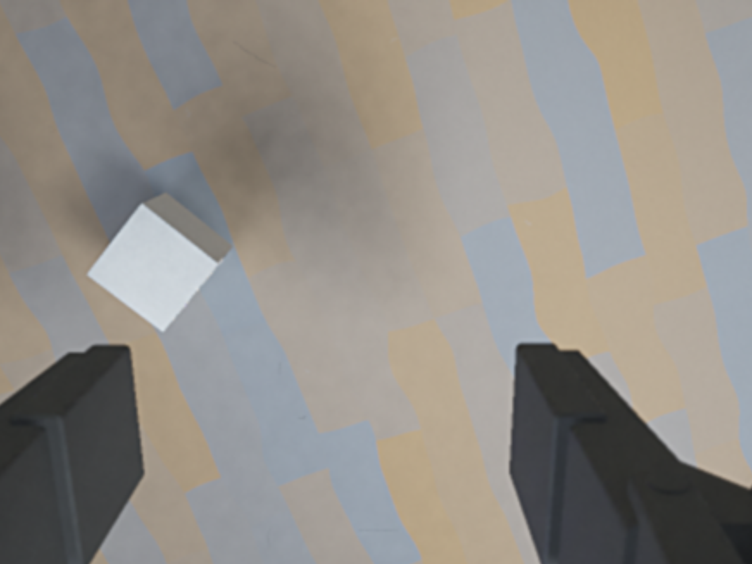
What two moves in the plane at right angles to the fingers would put the TCP in line with the cube? Roughly is fine. Tell me briefly. Adjust 39 mm to the left and 20 mm up.
Say the move that gets the fingers lined up with point (228, 475). Roughly is fine. Reply in plain English. 32 mm to the left and 46 mm down, then it's aligned.
is point (449, 325) left of the jaws no
